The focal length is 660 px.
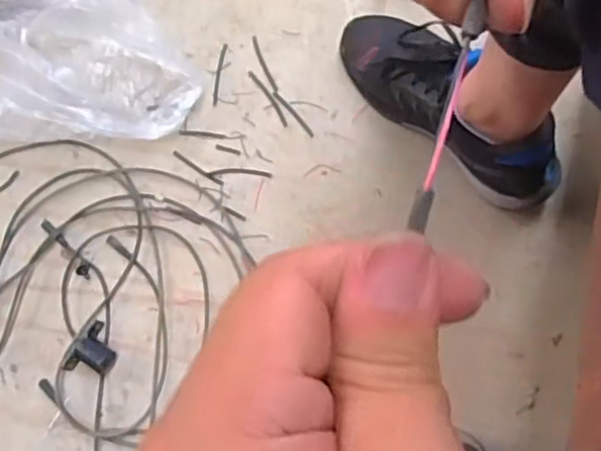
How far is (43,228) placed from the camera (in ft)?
2.419

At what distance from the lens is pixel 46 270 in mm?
734

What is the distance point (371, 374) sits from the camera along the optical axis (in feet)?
0.409

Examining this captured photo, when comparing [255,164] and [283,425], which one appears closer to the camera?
[283,425]

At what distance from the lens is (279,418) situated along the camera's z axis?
11.7 centimetres

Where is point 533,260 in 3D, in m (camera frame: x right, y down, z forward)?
(0.257, 0.038, 0.734)

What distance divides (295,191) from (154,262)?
0.176 meters

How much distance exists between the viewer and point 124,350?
721 millimetres

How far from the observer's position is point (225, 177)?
0.750 meters

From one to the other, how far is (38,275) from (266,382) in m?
0.679

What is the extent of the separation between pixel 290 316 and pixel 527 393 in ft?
2.135

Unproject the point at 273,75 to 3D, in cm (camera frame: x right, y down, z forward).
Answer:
(-3.2, -17.6, 77.4)

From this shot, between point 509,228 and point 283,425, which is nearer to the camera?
point 283,425

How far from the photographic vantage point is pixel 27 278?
73.4cm

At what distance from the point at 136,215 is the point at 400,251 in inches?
25.33

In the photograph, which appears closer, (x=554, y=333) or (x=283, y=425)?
(x=283, y=425)

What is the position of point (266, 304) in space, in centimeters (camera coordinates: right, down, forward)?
(-0.7, 1.5, 12.7)

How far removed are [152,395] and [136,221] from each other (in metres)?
0.190

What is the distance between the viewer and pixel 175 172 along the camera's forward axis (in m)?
0.752

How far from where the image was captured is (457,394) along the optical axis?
2.297 ft

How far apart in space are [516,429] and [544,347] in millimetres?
94
